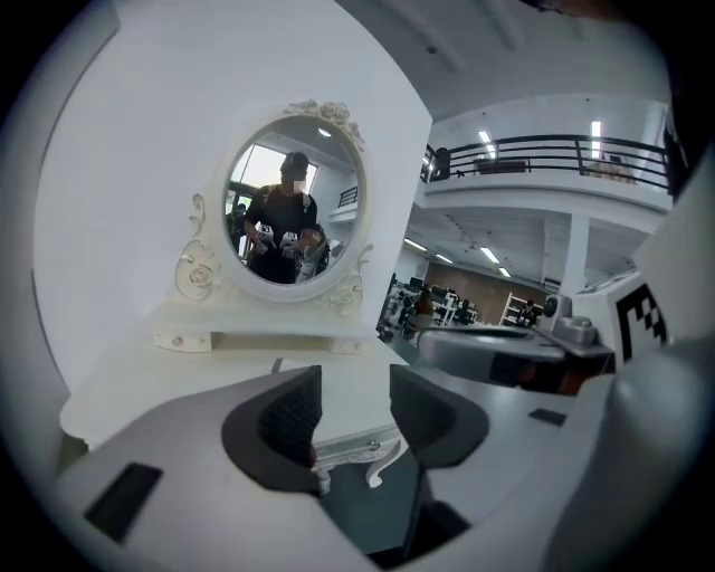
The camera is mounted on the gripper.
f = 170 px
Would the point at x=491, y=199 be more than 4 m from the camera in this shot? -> no
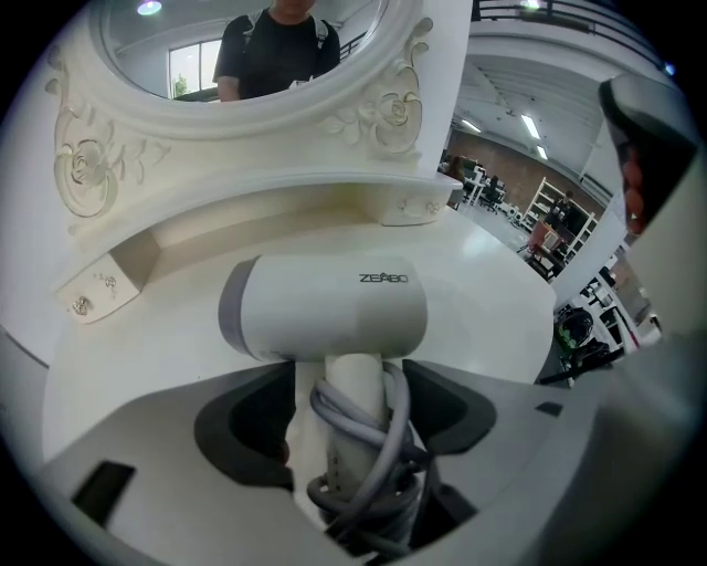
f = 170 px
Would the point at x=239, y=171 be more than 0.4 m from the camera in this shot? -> no
